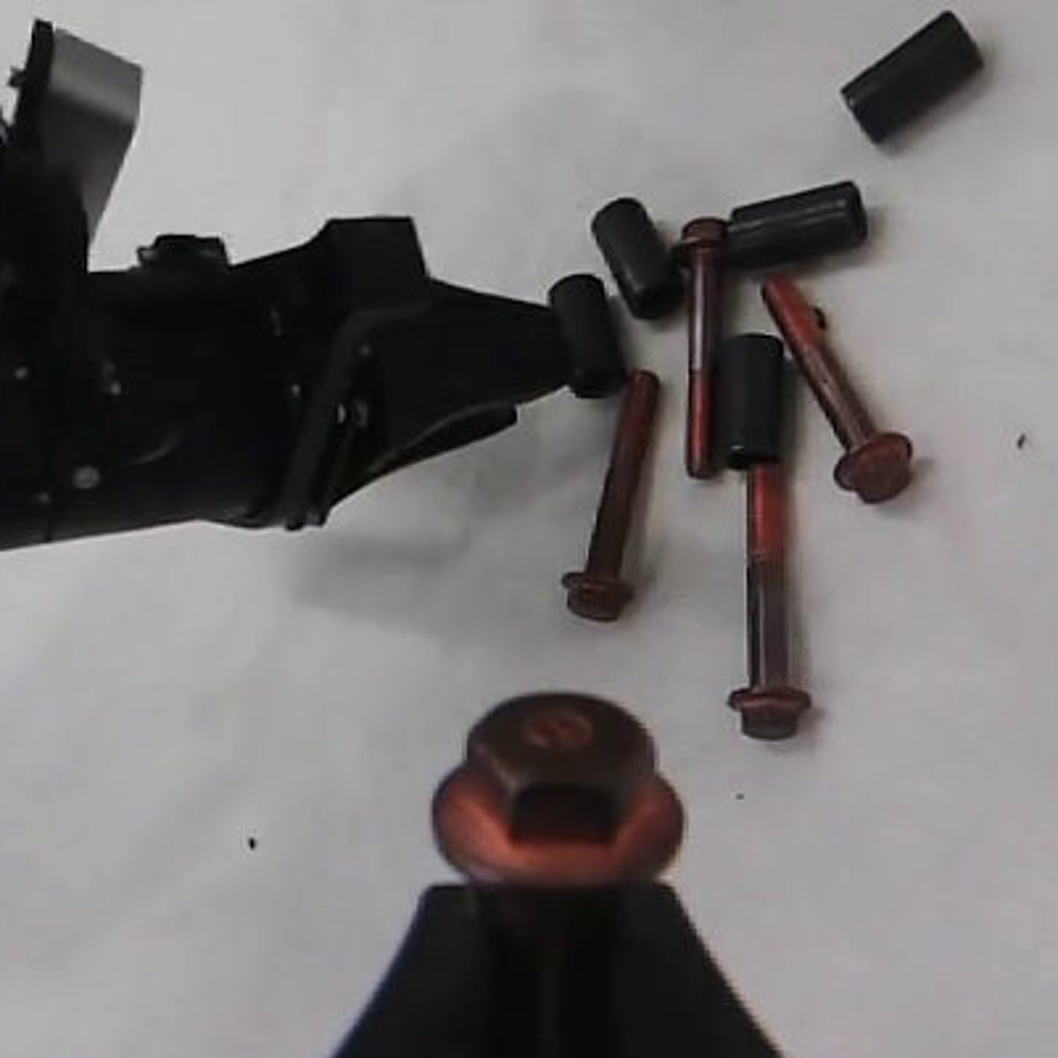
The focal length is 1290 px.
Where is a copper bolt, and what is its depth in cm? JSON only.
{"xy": [771, 705], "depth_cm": 31.8}
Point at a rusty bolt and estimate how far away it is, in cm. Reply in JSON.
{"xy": [560, 803], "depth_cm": 9.5}
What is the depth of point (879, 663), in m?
0.32
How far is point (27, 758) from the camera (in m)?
0.47
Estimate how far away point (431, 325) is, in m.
0.33
